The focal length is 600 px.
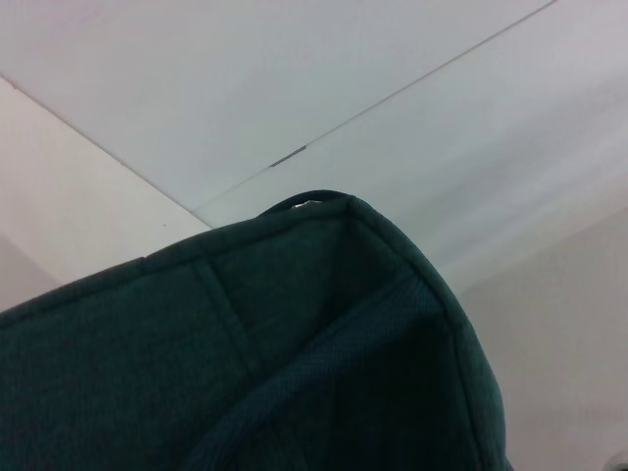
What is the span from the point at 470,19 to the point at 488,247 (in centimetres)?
79.1

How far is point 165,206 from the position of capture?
0.59m

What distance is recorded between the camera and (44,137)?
0.42 m

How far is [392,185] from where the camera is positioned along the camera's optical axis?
2.624 ft

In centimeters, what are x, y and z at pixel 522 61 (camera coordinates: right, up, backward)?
(23.4, 19.3, -65.8)

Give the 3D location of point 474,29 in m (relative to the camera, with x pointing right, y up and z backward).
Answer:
(0.157, 0.197, -0.569)

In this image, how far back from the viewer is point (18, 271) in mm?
319

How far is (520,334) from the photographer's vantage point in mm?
1531

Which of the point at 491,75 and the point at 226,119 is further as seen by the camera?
the point at 491,75

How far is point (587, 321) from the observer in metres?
1.51

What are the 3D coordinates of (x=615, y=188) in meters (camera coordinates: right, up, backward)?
(0.660, 0.105, -1.295)

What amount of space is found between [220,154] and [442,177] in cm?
38.5

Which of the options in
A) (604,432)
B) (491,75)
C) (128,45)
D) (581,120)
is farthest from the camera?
(604,432)

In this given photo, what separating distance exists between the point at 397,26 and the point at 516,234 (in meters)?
0.86

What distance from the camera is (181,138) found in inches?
20.90

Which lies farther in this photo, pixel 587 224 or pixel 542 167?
pixel 587 224

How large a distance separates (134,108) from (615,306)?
1.39m

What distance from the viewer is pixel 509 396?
1.52 m

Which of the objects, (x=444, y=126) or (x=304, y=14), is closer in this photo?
(x=304, y=14)

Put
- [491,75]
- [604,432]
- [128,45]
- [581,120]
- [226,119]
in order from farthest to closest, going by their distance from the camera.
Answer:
[604,432] → [581,120] → [491,75] → [226,119] → [128,45]

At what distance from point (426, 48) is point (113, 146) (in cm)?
29.8

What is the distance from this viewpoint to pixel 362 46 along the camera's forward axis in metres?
0.52

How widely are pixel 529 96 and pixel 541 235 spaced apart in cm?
70.3
